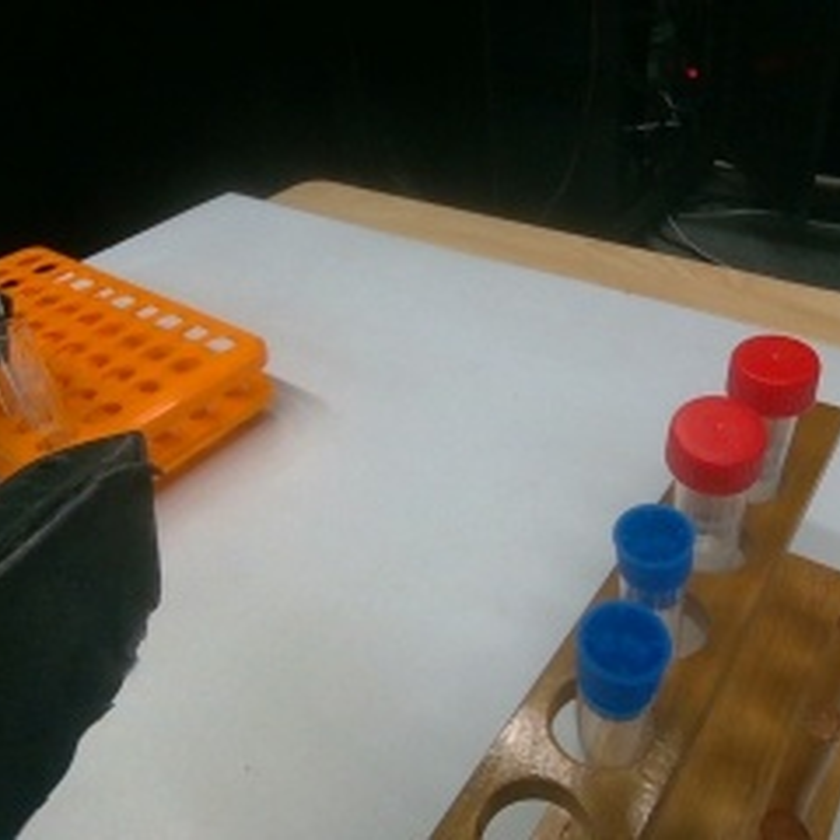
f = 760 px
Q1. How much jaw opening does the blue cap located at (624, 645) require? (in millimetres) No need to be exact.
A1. 15 mm or so.

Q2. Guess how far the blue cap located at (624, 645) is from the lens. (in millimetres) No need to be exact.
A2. 134 mm or so.

